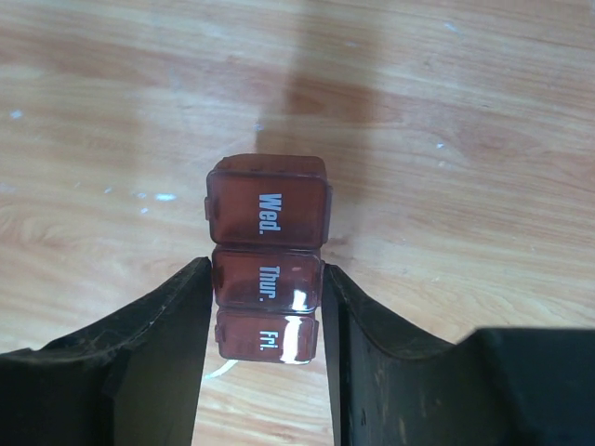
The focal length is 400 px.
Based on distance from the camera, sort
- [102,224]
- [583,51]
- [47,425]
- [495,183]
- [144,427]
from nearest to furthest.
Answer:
[47,425] → [144,427] → [583,51] → [495,183] → [102,224]

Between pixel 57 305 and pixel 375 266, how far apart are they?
174 mm

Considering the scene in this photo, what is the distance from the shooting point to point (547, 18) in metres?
0.129

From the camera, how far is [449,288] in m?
0.184

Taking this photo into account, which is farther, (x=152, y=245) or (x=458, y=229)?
(x=152, y=245)

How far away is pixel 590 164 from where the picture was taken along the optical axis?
150 millimetres

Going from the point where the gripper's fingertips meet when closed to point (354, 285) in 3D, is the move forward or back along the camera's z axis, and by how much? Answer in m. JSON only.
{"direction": "back", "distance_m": 0.036}

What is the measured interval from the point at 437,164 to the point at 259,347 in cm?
9.8

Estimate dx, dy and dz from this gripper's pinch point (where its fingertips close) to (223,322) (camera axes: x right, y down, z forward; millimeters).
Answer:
(-16, 20, 0)

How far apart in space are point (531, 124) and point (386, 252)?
0.073 m

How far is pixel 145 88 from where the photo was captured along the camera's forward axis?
152mm

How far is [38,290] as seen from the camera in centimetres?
21.1

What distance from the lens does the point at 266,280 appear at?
0.140 metres

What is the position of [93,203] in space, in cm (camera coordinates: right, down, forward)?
(-9.4, -0.9, 18.0)

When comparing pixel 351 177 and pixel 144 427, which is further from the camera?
pixel 351 177

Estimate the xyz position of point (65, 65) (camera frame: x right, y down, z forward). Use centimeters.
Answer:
(-9.0, -6.1, 15.0)

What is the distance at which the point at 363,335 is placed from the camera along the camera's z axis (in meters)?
0.078

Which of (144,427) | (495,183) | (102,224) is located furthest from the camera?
(102,224)

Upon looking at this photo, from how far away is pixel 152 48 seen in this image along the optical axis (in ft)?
0.474

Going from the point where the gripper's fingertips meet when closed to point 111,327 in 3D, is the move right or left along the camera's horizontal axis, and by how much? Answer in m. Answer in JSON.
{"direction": "left", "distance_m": 0.028}

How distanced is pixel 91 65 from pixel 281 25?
7.5cm

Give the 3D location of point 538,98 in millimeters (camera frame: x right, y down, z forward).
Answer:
(84, -44, 141)

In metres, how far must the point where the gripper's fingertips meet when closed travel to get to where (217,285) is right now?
0.019

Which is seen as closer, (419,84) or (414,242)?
(419,84)

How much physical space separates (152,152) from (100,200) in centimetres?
3.8

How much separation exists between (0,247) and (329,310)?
181 mm

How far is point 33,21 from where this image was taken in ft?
0.470
